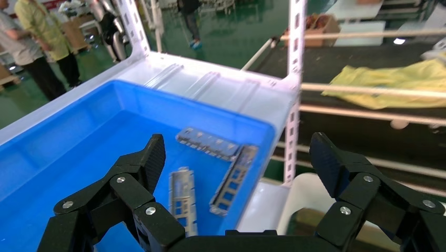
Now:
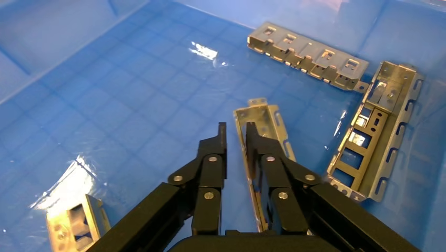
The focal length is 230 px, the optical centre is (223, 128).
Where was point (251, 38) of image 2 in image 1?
[179, 135]
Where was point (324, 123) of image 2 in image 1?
[217, 179]
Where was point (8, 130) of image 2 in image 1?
[24, 205]
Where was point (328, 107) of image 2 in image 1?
[219, 171]
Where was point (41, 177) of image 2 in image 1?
hidden
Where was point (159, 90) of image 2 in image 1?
hidden
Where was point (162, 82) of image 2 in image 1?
hidden
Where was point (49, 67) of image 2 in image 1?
[51, 162]
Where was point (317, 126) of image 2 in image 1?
[213, 181]
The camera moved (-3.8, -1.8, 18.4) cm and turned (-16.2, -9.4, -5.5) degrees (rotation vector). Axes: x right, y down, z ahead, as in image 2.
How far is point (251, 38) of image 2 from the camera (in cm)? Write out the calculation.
In image 1: (179, 135)
Lens distortion: small
Corrected for the turn = (179, 135) rotated by (16.2, 9.4, 5.5) degrees = (219, 67)
Shift in x = 219 - 251 = -32 px
Pixels from centre = 219 - 223 = -4 px
Depth = (focal length * move right - pixels from centre * move ahead) / shift = (230 * (-3.8) - (-4) * 18.4) / (-32) = (-874 - (-73.6)) / (-32) = -800.4 / (-32) = 25.0 cm
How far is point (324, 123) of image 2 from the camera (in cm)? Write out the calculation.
In image 1: (217, 179)
Lens distortion: small
Corrected for the turn = (217, 179) rotated by (16.2, 9.4, 5.5) degrees = (253, 114)
Shift in x = 253 - 324 = -71 px
Pixels from centre = 253 - 223 = 30 px
Depth = (focal length * move right - pixels from centre * move ahead) / shift = (230 * (-3.8) - 30 * 18.4) / (-71) = (-874 - 552) / (-71) = -1426 / (-71) = 20.1 cm
